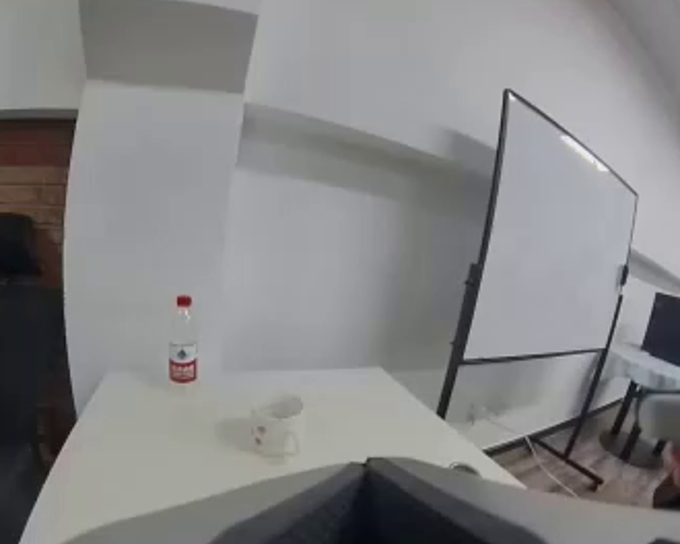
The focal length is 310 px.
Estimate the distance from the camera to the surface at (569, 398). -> 192.5 cm.
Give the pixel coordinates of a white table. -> (157, 462)
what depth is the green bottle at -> Not found.
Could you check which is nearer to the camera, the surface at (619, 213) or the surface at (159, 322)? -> The surface at (159, 322).
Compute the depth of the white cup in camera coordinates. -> 45.2 cm.
